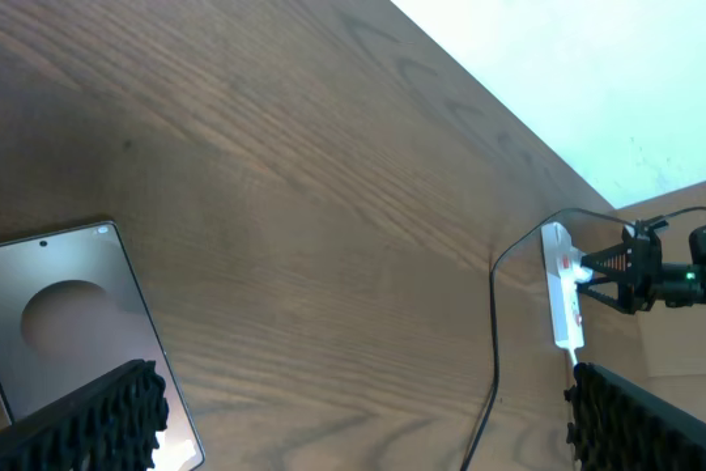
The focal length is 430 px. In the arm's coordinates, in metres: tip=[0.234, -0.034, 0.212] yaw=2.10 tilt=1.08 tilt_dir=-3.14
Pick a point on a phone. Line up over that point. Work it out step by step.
Phone: at (60, 318)
Where the gripper would land: (107, 405)
Error right in the image ~ -0.035 m
Error up in the image ~ 0.045 m
Image right, in the arm's axes = (cos(yaw), sin(yaw)) = (cos(2.10), sin(2.10)) = (-0.505, 0.863)
Image up, in the arm's axes = (-sin(yaw), cos(yaw)) = (-0.863, -0.505)
Move = error right * image right + error up * image up = -0.035 * (-0.505, 0.863) + 0.045 * (-0.863, -0.505) = (-0.021, -0.053) m
Goal = tip + move = (0.234, -0.034) + (-0.021, -0.053) = (0.213, -0.087) m
Distance to move = sqrt((-0.021)**2 + (-0.053)**2) = 0.057 m
Lined up to begin with (within 0.02 m)? 0.057 >= 0.02, so no
